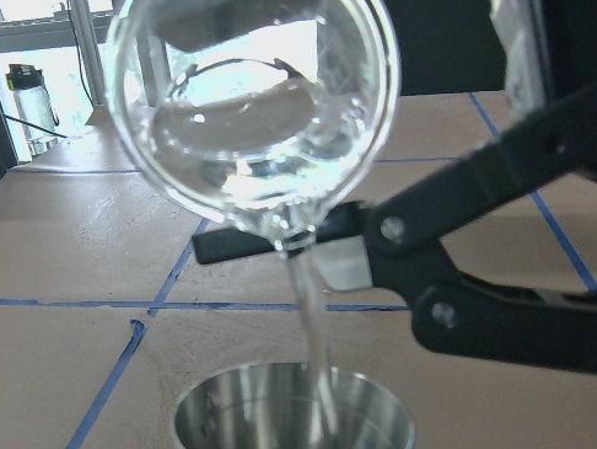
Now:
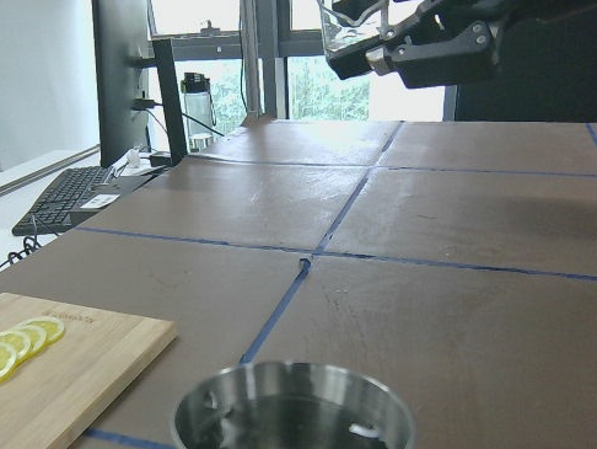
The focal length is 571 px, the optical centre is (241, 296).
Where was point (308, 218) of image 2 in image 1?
[151, 249]
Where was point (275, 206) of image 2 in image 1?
[111, 234]
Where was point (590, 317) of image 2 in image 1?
[514, 380]
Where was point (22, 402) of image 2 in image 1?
out of view
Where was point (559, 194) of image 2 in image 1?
hidden
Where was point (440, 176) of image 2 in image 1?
hidden
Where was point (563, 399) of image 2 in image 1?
out of view
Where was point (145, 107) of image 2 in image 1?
out of view
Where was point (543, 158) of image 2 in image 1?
[428, 139]
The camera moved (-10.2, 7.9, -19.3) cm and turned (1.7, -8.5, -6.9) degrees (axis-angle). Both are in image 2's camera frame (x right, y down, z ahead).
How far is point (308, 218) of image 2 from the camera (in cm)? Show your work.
Same point in image 1: (151, 249)
Lens distortion: small
Corrected for the turn = (151, 249) rotated by (-1.7, 8.5, 6.9) degrees = (242, 261)
Disparity in x = 242 - 308 = -66 px
Pixels from centre = 242 - 241 = 1 px
Depth = (focal length * move right - pixels from centre * move ahead) / disparity = (571 * (-10.2) - 1 * (-19.3)) / (-66) = (-5824.2 - (-19.3)) / (-66) = -5804.9 / (-66) = 88.0 cm
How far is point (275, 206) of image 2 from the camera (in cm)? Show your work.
Same point in image 1: (111, 234)
Lens distortion: small
Corrected for the turn = (111, 234) rotated by (-1.7, 8.5, 6.9) degrees = (205, 242)
Disparity in x = 205 - 275 = -70 px
Pixels from centre = 205 - 241 = -36 px
Depth = (focal length * move right - pixels from centre * move ahead) / disparity = (571 * (-10.2) - (-36) * (-19.3)) / (-70) = (-5824.2 - 694.8) / (-70) = -6519 / (-70) = 93.1 cm
